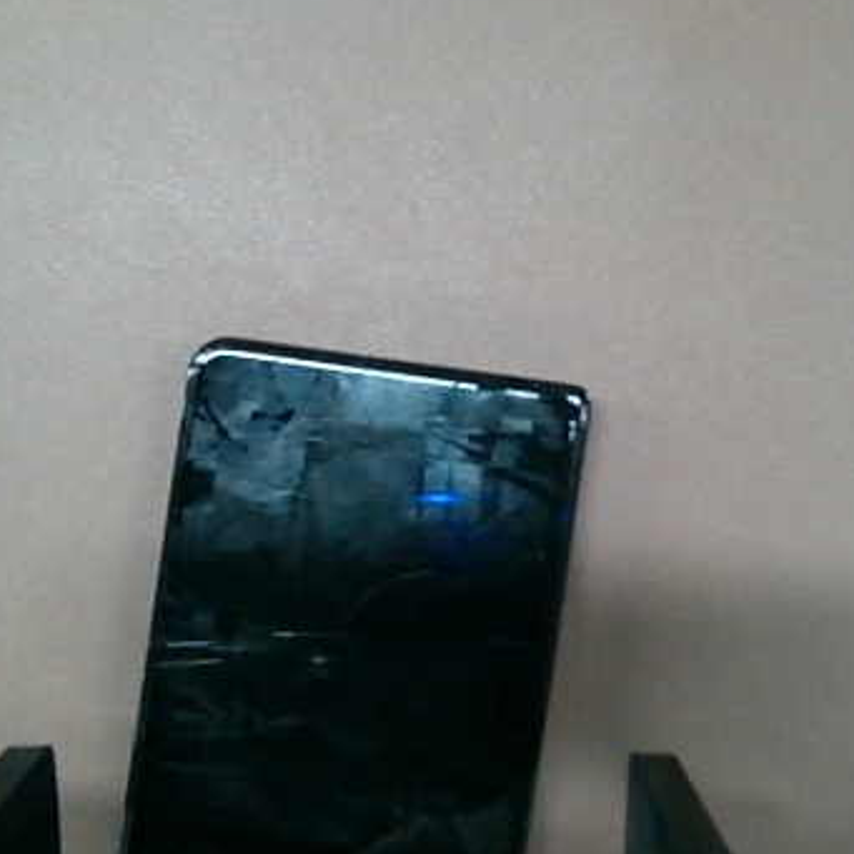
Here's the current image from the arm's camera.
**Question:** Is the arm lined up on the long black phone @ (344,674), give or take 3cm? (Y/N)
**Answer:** Y

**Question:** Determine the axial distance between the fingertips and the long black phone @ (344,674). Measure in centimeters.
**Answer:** 0.6

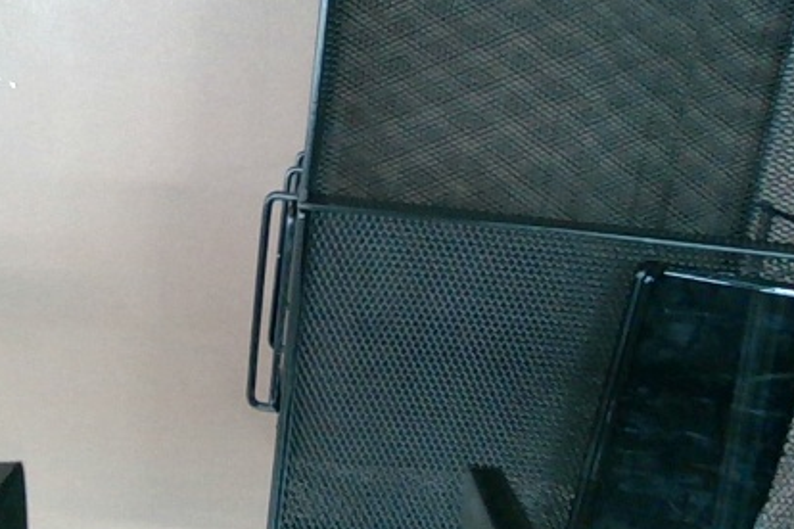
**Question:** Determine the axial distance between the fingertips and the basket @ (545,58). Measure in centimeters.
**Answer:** 24.3

